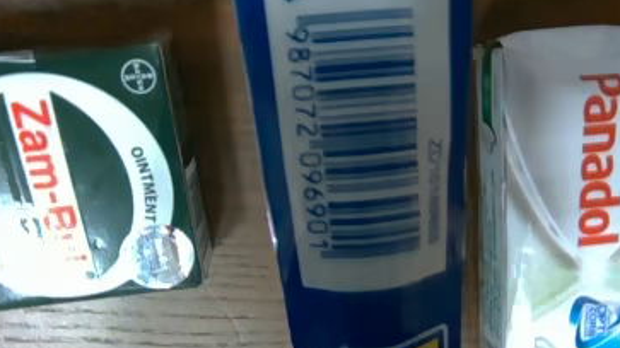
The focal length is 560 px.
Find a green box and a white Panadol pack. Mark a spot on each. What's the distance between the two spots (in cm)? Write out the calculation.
Green box: at (40, 142), depth: about 12.8 cm
White Panadol pack: at (578, 84), depth: about 13.8 cm
Difference across the image: about 13.0 cm
Depth difference = 13.8 - 12.8 = 1.0 cm
Straight-line distance = sqrt(difference across the image^2 + depth difference^2) = sqrt(13.0^2 + 1.0^2) = 13.0 cm
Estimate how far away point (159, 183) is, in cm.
13.6
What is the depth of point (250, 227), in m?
0.169
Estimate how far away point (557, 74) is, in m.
0.139
